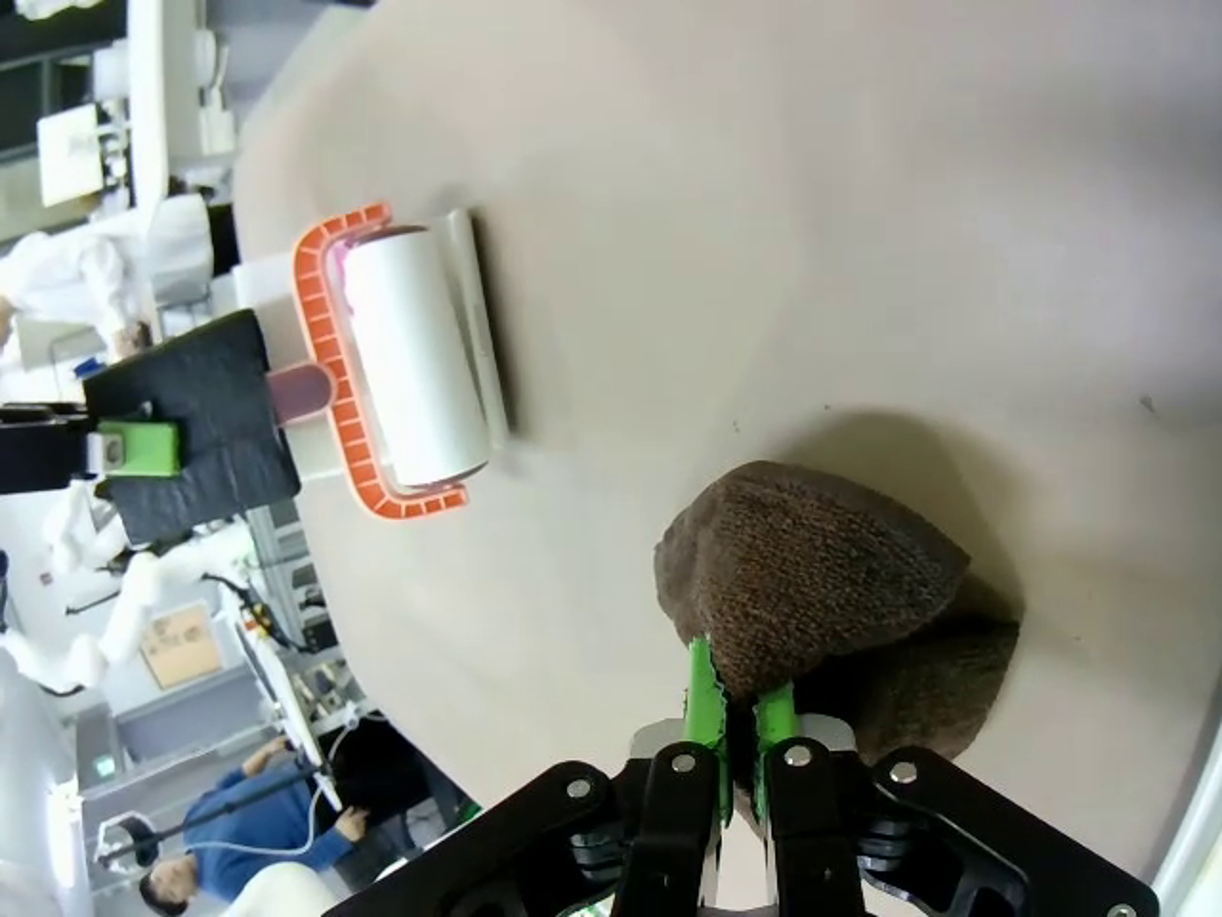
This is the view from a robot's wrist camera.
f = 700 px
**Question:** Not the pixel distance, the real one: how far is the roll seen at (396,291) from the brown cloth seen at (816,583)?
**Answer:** That's roughly 18.6 cm.

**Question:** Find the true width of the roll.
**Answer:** Around 4.0 cm, I'd say.

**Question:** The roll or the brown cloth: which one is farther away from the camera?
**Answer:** That's the roll.

